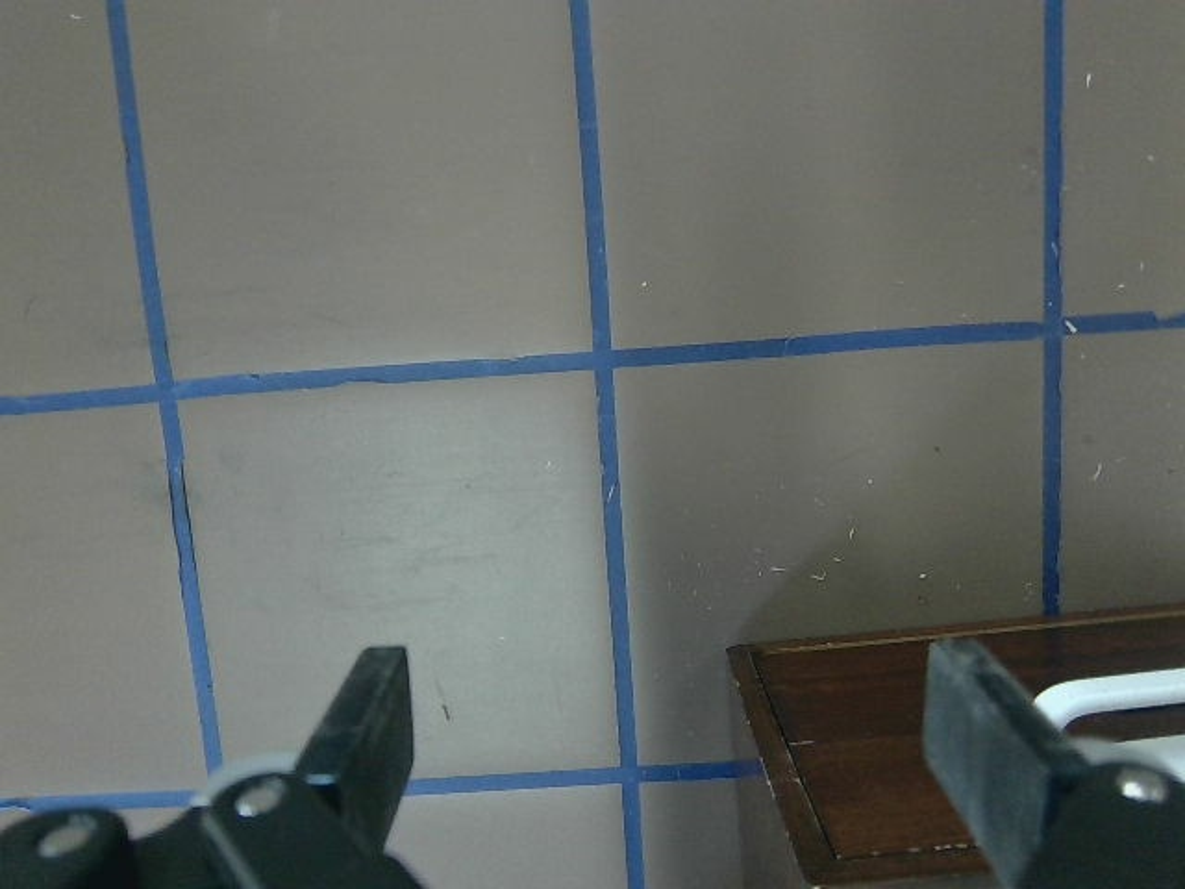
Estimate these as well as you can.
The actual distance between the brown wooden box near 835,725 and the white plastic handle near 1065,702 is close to 9.9 centimeters.
